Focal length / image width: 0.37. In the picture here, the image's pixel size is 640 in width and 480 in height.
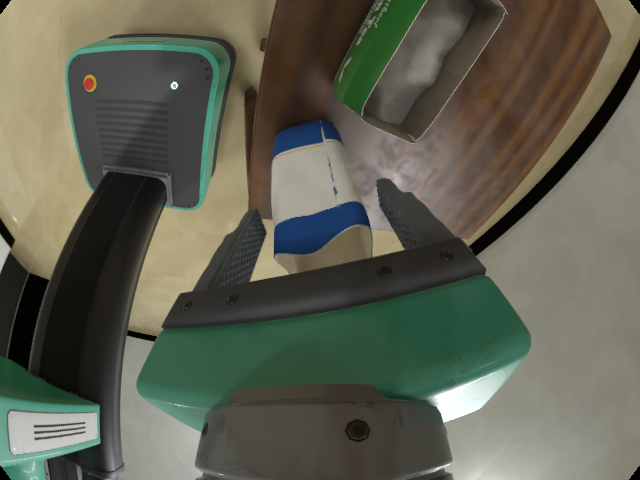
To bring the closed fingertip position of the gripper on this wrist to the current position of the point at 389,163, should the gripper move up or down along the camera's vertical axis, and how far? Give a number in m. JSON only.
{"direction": "up", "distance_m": 0.066}

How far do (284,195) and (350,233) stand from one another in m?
0.099

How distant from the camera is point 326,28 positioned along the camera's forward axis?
0.139 metres

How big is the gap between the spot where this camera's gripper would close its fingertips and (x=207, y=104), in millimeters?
453

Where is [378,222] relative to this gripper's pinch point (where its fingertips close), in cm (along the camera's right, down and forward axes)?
(9.0, -0.1, 16.9)

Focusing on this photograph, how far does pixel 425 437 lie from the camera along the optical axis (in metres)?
0.029

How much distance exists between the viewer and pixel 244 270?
13.7 centimetres

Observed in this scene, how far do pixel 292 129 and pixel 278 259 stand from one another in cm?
12.7

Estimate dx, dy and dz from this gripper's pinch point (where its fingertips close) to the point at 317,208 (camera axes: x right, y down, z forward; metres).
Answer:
(-0.001, 0.006, -0.039)

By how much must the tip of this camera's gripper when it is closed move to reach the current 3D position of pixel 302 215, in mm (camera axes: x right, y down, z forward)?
(-10, 11, -39)

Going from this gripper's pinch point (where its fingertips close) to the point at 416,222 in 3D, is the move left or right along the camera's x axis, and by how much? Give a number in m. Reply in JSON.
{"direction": "right", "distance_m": 0.047}

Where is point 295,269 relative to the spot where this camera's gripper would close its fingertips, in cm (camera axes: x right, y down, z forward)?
(-1.9, 5.0, 0.8)

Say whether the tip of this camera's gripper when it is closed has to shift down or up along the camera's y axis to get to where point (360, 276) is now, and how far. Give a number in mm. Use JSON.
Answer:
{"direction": "down", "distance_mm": 37}

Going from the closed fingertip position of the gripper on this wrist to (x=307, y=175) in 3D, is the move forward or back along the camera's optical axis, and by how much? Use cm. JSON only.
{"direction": "back", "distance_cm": 2.0}

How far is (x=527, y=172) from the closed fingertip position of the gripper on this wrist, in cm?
37.5

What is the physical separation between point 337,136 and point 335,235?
0.110 meters

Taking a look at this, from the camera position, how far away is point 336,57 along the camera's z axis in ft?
0.530

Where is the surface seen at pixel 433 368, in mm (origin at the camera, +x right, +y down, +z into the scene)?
(23, 26, 38)

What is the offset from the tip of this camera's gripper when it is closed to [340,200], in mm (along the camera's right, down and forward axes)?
(13, 2, -42)

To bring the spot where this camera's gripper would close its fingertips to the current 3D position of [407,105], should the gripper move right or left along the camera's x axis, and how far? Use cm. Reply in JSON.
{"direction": "right", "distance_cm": 7.6}
